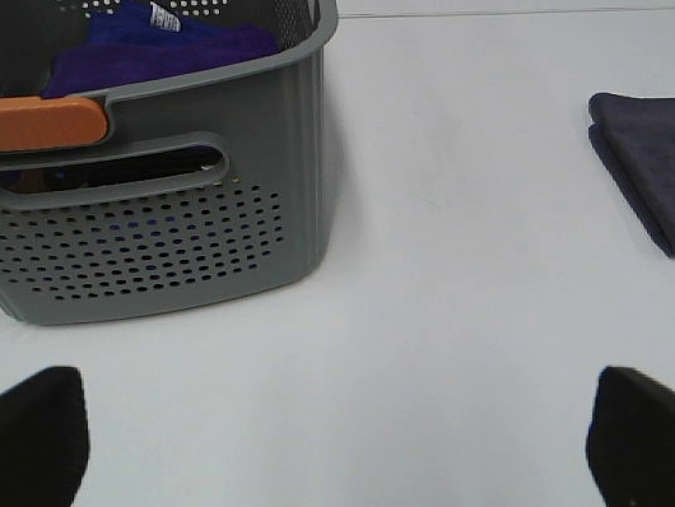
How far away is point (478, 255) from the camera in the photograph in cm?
45.1

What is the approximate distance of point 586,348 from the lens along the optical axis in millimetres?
403

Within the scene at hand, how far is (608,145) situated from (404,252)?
0.200 metres

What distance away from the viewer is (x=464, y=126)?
0.542 m

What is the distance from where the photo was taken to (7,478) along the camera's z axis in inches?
3.72

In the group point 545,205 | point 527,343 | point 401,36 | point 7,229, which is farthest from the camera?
point 401,36

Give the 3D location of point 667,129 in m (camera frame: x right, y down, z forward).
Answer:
(0.267, -0.100, 0.509)

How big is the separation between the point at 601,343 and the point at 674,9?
1.433 ft

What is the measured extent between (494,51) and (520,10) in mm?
86

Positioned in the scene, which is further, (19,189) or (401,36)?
(401,36)

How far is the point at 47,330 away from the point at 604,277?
379 millimetres

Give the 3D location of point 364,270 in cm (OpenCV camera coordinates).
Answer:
(1.9, 1.2, 44.5)

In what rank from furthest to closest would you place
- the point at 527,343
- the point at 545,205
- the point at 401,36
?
the point at 401,36
the point at 545,205
the point at 527,343

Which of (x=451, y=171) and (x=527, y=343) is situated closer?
(x=527, y=343)

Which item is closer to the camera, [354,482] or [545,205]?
[354,482]

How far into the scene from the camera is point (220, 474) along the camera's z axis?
1.180 feet

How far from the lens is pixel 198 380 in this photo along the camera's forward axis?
397mm

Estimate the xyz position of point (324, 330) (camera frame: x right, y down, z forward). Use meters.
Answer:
(-0.009, 0.051, 0.416)

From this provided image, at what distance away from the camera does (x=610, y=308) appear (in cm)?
42.0

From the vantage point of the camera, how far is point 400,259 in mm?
451

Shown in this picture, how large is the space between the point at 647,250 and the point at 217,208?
307 mm

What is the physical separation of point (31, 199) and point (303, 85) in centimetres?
15.0

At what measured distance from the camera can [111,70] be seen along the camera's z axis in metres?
0.479
